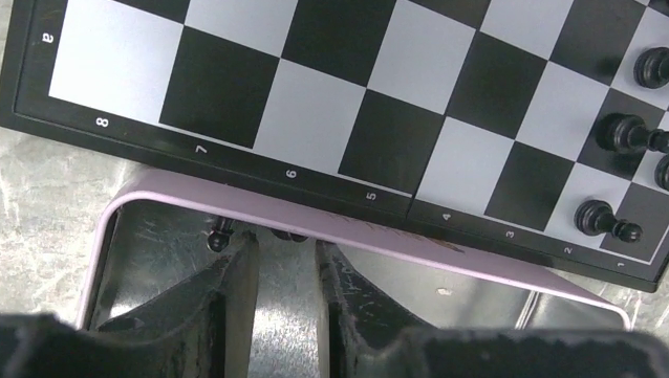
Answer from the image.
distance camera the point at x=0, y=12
5.3 in
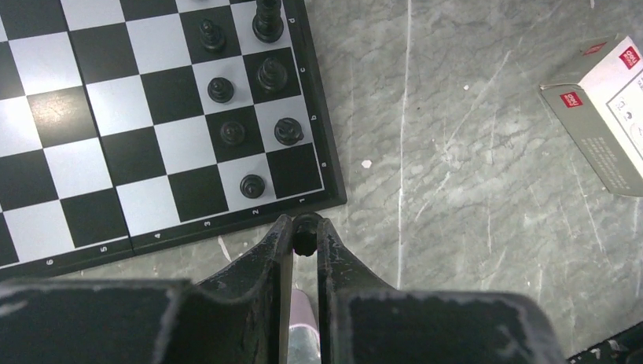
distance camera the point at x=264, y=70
8.2 in
